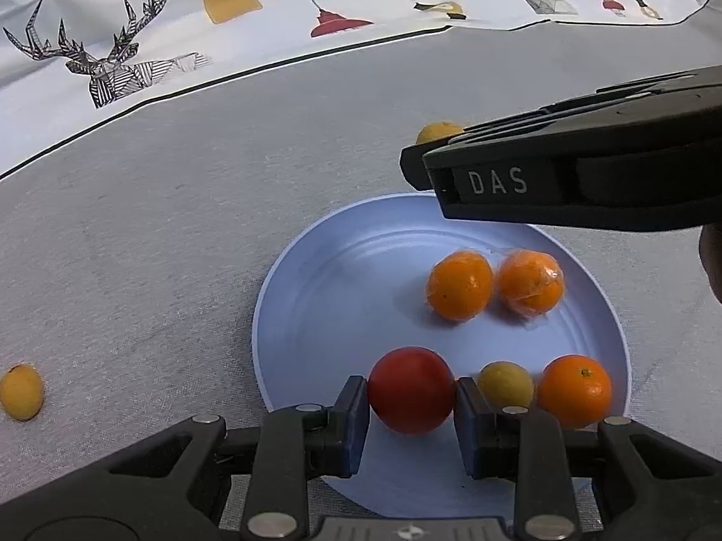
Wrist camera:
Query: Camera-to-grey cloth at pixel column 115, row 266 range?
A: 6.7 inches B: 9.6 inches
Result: B: 9.6 inches
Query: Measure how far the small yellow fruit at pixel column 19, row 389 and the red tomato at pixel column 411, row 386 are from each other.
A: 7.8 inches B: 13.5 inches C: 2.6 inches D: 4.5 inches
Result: A: 7.8 inches
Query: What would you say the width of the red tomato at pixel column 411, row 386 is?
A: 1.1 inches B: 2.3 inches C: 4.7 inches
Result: A: 1.1 inches
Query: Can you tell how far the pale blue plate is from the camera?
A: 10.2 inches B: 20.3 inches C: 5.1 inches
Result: A: 10.2 inches
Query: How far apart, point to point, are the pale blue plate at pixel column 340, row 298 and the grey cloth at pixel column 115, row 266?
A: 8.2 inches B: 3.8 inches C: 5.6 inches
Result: C: 5.6 inches
